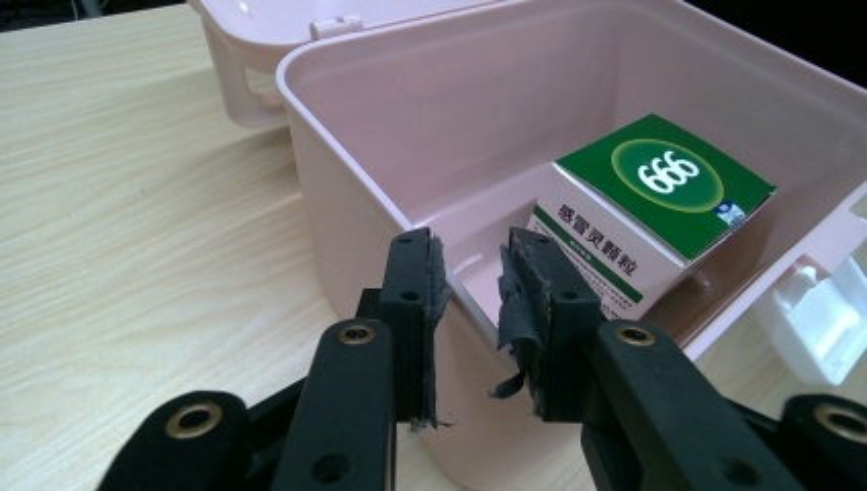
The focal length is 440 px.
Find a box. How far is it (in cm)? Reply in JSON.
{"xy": [649, 199], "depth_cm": 20.0}
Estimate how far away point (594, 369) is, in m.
0.073
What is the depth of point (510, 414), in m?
0.100
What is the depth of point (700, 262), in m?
0.199
